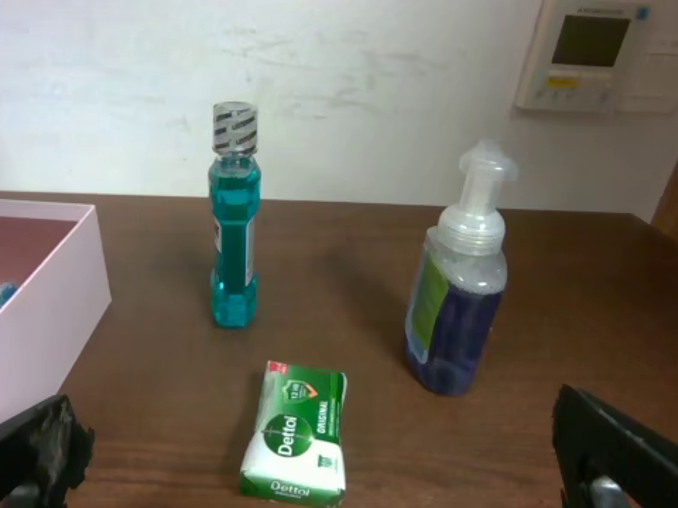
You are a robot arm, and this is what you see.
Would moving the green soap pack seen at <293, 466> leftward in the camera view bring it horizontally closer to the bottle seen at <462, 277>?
no
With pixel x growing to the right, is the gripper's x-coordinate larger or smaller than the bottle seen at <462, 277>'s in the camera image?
smaller
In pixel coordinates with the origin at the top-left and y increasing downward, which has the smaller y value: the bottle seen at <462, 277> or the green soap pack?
the bottle
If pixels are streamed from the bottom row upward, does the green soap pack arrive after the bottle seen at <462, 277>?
no
